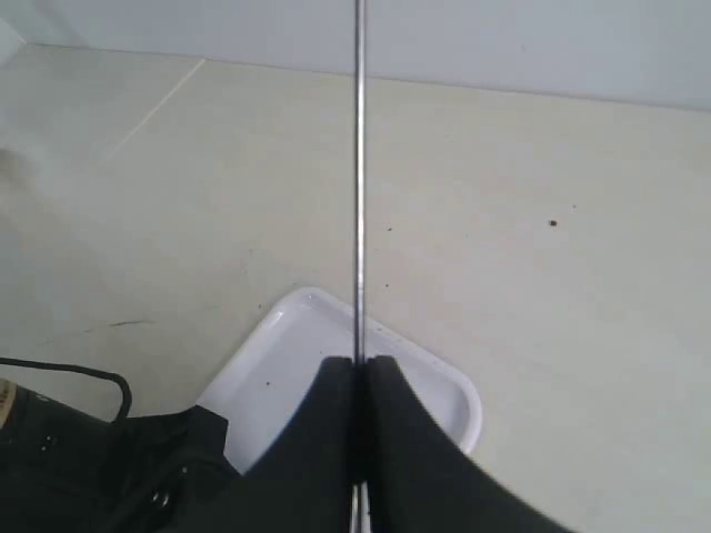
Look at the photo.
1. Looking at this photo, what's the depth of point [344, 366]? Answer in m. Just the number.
0.109
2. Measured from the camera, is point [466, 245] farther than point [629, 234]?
Yes
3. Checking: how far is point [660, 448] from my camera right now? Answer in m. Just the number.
0.254
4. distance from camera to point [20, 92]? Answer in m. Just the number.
1.304
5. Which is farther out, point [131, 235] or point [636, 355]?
point [131, 235]
